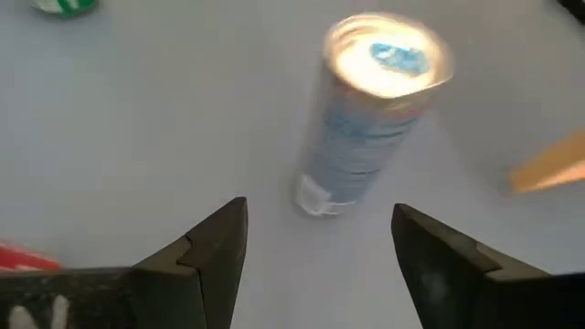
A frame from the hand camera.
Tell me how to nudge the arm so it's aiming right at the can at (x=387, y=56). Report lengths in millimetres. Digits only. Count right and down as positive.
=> 32, -55
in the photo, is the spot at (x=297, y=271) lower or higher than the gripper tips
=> lower
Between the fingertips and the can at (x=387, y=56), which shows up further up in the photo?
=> the can at (x=387, y=56)
